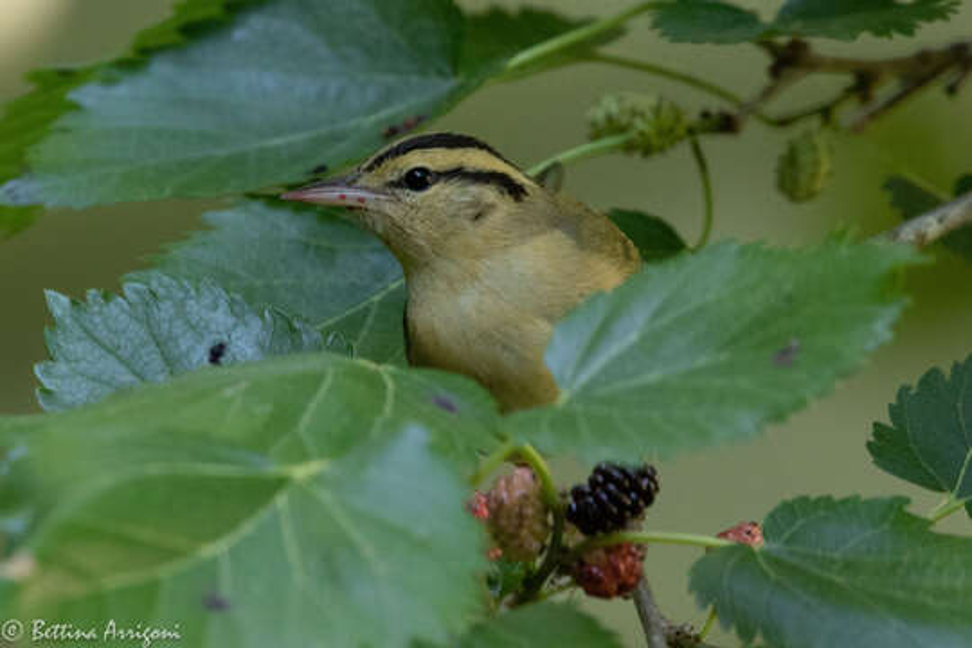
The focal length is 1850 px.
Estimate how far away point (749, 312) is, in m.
0.189
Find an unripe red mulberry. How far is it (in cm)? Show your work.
Location: (519, 515)
Opposite edges: (513, 470), (522, 560)
Span in pixels = sqrt((522 - 513)^2 + (560 - 470)^2) = 90 px
Actual span ≈ 1.0 cm
Depth = focal length * actual span / span in pixels = 1850 * 1.0 / 90 = 20.6 cm
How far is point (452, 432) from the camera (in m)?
0.190
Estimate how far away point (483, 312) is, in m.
0.283
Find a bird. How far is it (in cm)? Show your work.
Location: (479, 256)
Opposite edges: (368, 159), (558, 389)
Span in pixels = sqrt((558 - 368)^2 + (389 - 159)^2) = 298 px
Actual span ≈ 4.8 cm
Depth = focal length * actual span / span in pixels = 1850 * 4.8 / 298 = 29.8 cm
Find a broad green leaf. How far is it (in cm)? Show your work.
Location: (270, 411)
Opposite edges: (0, 429), (490, 400)
Span in pixels = sqrt((490 - 0)^2 + (429 - 400)^2) = 491 px
Actual span ≈ 5.0 cm
Depth = focal length * actual span / span in pixels = 1850 * 5.0 / 491 = 18.8 cm
